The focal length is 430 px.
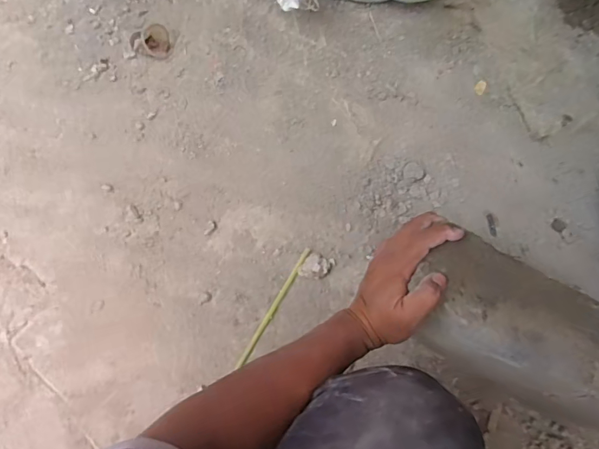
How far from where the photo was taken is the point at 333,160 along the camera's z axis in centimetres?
72.5

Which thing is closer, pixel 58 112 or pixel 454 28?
pixel 454 28

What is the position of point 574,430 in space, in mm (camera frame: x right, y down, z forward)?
(378, 282, 578)

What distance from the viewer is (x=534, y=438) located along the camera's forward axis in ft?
1.923

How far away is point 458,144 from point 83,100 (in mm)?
749

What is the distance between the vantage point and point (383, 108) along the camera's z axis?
2.289 feet

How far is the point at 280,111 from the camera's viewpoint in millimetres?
769

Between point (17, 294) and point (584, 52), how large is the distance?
3.409 ft

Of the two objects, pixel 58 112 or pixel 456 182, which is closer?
pixel 456 182

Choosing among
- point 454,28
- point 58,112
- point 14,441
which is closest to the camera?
point 454,28

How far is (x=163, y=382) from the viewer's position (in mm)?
743

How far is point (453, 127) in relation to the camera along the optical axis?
2.207 ft

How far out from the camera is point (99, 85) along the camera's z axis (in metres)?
0.924

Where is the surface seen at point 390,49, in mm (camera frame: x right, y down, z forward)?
(151, -288, 698)

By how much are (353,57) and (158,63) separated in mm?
437

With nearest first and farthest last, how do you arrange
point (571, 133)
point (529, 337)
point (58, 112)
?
point (529, 337) < point (571, 133) < point (58, 112)

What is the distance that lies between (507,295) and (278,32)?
1.946ft

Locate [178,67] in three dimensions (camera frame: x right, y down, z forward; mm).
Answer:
(-240, -317, 882)

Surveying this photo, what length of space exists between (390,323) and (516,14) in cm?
48.7

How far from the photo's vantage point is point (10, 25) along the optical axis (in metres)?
1.025

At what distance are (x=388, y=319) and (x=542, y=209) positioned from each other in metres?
0.363

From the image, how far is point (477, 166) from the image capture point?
25.86 inches

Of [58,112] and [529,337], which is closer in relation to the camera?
[529,337]
